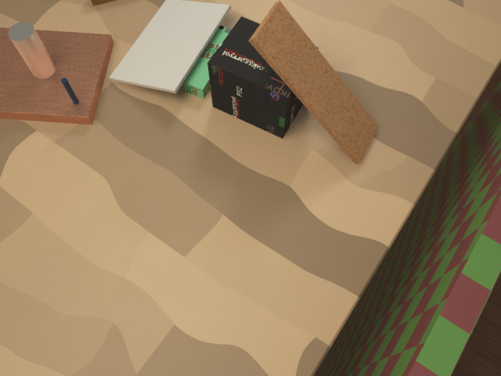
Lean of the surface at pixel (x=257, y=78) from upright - 89°
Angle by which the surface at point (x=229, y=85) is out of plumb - 0°
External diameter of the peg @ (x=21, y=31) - 2.3 cm
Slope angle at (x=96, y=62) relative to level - 0°
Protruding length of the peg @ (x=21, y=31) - 5.3 cm
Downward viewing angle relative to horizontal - 65°
